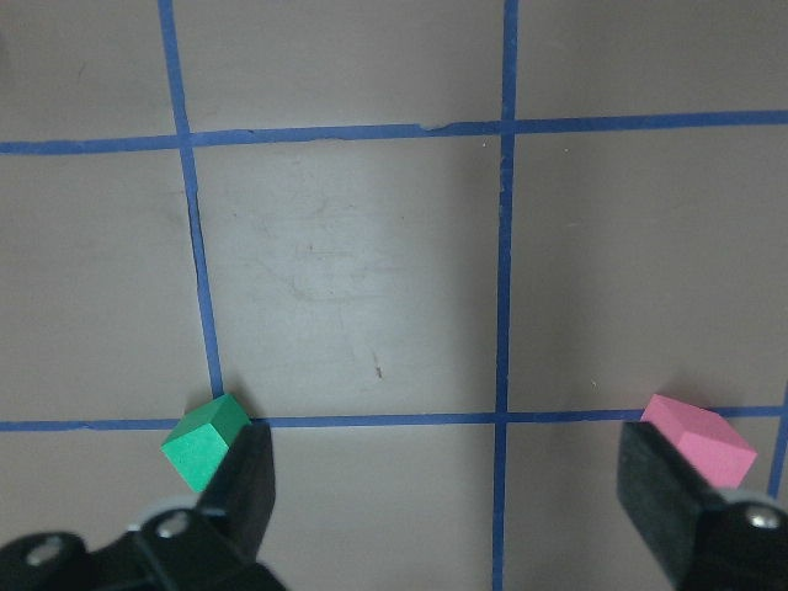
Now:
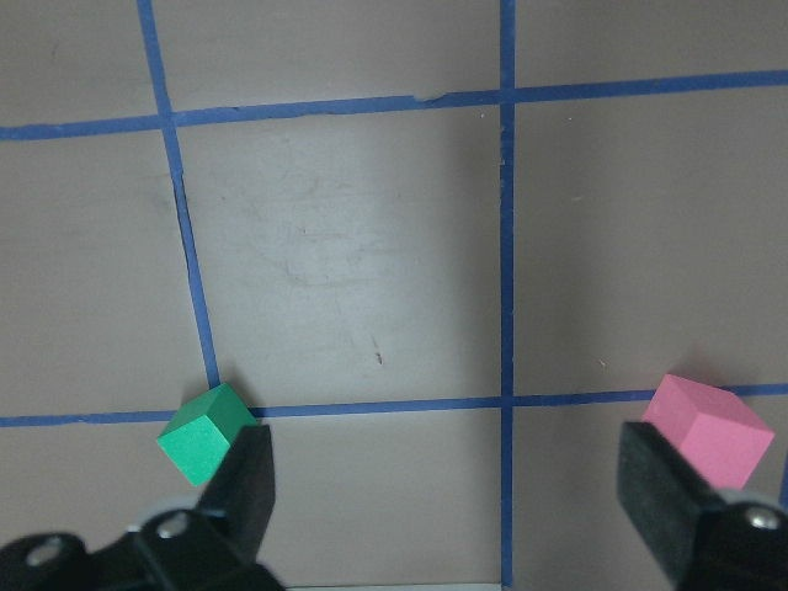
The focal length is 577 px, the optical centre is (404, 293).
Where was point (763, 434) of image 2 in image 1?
[746, 453]
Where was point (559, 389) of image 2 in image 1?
[551, 407]
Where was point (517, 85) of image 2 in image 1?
[517, 117]
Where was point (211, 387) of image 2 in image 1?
[214, 397]
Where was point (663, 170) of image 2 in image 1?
[653, 200]
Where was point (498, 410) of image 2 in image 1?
[492, 426]
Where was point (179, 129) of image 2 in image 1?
[195, 149]
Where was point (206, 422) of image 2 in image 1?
[209, 430]
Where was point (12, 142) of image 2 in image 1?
[35, 156]
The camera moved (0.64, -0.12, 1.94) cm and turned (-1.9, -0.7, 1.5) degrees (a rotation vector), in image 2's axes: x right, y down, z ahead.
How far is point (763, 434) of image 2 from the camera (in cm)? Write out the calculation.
In image 1: (746, 453)
Lens distortion: small
With the camera's turn undone = (746, 453) rotated by (1.9, 0.7, -1.5) degrees = (757, 425)
Shift in y = 425 - 434 = -9 px, too small to triangulate
Depth ~ 41.0 cm
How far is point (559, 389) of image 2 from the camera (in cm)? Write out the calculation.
In image 1: (551, 407)
Lens distortion: small
With the camera's turn undone = (551, 407) rotated by (1.9, 0.7, -1.5) degrees = (560, 384)
Shift in y = 384 - 389 = -5 px, too small to triangulate
Depth ~ 47.3 cm
